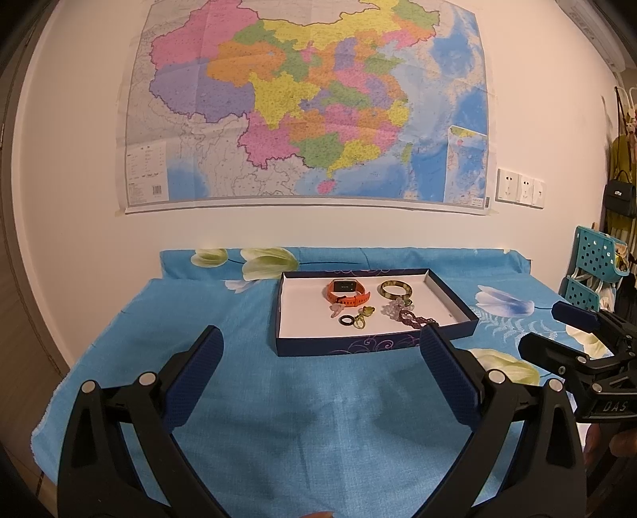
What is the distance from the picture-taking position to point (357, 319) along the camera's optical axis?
363mm

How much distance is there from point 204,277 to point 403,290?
0.419 meters

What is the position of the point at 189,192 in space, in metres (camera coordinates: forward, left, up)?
(0.469, 0.287, 0.140)

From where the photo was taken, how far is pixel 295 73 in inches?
15.50

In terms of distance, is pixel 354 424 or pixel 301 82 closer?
pixel 354 424

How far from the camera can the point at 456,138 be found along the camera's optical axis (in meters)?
0.461

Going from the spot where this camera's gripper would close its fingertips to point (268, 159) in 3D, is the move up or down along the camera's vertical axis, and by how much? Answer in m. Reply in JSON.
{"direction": "up", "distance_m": 0.229}

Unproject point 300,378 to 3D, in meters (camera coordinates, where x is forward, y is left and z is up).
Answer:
(0.257, 0.023, -0.140)

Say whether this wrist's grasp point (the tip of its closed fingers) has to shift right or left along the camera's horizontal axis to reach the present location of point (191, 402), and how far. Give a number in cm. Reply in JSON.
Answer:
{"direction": "left", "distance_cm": 4.9}

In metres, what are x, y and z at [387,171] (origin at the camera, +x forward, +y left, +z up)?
(0.485, -0.142, 0.179)

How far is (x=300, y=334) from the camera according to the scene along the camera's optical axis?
33.0cm

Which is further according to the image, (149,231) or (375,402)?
(149,231)

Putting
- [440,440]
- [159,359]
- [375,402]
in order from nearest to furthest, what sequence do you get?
[440,440] → [375,402] → [159,359]

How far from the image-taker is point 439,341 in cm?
9.0

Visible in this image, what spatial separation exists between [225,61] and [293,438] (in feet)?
2.095

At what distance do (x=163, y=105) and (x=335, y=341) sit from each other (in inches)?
23.06

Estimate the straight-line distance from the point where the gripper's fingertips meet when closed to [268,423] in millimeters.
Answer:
153

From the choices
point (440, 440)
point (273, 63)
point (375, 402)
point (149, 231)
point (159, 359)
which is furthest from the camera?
point (149, 231)

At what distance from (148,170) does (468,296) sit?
0.748 metres

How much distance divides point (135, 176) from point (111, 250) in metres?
0.227

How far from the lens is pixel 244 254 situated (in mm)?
508

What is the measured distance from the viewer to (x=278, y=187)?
0.483 m

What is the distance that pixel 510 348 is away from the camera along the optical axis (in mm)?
272

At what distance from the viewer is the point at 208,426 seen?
17.9cm

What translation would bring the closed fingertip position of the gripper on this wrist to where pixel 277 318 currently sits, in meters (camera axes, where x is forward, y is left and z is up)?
(0.191, 0.058, -0.048)

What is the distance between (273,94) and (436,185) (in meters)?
0.406
